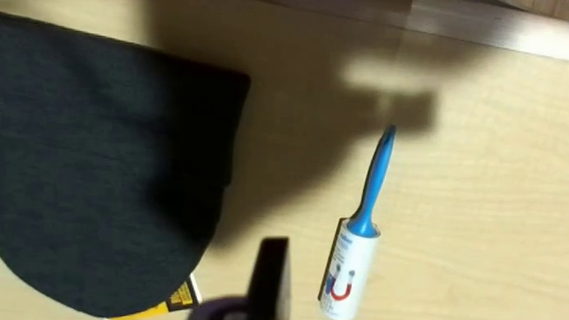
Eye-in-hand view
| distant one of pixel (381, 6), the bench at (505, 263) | bench at (505, 263) |
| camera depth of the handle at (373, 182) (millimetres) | 468 |
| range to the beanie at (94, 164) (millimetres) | 462 |
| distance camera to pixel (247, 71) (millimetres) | 451 |
